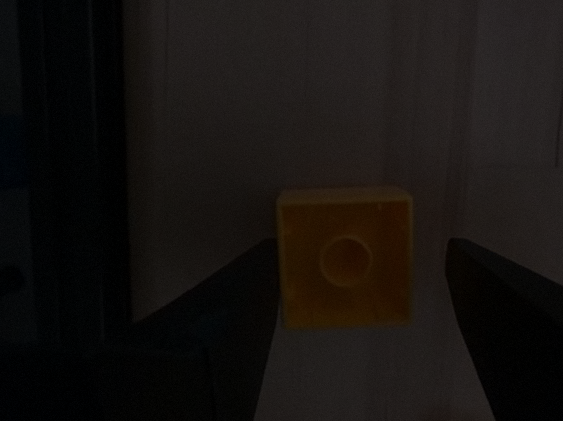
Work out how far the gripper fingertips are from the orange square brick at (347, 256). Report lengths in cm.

1.0

